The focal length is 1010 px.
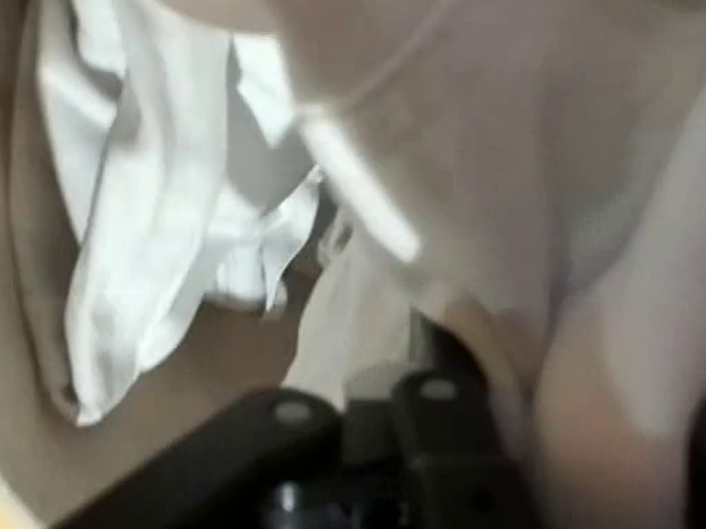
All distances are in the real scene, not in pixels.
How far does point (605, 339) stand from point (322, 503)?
40 millimetres

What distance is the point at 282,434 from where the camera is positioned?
0.12 metres

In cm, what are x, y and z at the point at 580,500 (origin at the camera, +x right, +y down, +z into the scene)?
(2.6, 2.7, 11.9)

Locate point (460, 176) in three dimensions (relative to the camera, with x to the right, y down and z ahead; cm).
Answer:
(1.5, -1.2, 14.4)

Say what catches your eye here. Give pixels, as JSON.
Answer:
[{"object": "bunched white garment", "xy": [478, 69]}]

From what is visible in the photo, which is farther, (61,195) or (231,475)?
(61,195)

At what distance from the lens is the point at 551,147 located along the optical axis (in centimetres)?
14.6

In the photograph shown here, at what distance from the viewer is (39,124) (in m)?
0.26

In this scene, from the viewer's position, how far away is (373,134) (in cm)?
14.4

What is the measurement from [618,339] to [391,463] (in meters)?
0.03

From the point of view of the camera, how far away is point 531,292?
0.460 feet

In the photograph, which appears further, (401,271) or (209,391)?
(209,391)

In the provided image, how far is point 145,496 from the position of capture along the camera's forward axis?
105mm

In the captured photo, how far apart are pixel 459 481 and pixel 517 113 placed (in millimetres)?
63

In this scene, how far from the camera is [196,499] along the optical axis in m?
0.10

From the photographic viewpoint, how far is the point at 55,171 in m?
0.26

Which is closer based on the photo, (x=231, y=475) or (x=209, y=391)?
(x=231, y=475)

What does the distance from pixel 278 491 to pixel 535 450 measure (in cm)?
3.2
